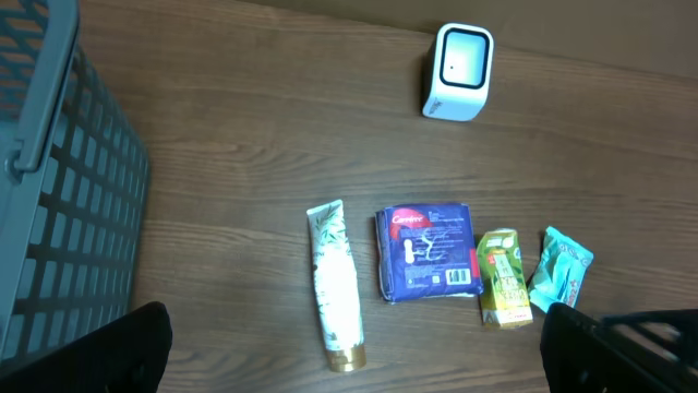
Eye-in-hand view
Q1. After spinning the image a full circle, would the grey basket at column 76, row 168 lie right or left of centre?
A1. left

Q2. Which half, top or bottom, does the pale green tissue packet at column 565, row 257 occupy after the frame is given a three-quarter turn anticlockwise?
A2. bottom

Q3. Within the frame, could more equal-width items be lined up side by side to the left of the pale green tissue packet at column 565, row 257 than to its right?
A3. yes

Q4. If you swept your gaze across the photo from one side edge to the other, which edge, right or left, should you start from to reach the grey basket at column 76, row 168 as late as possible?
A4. right

